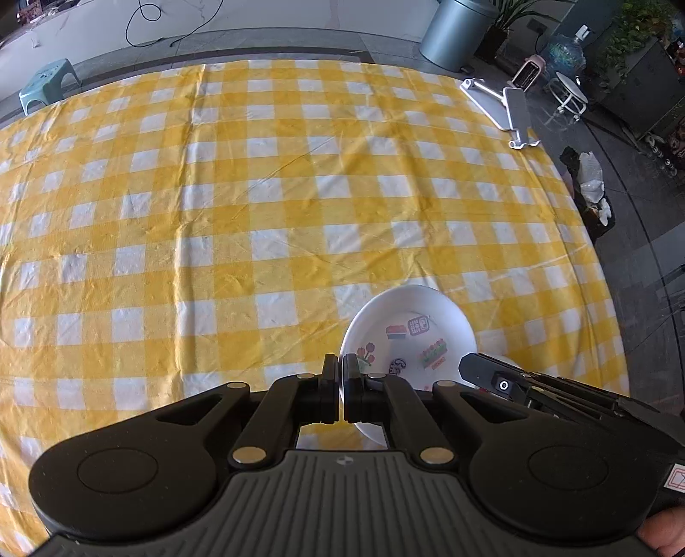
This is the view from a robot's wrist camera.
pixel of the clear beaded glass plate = No clear beaded glass plate visible
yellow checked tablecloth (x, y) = (256, 214)
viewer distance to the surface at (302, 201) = 0.28 metres
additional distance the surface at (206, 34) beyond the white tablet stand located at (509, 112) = 0.57 metres
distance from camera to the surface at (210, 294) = 0.23 metres
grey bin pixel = (453, 34)
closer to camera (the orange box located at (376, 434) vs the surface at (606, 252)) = No orange box visible
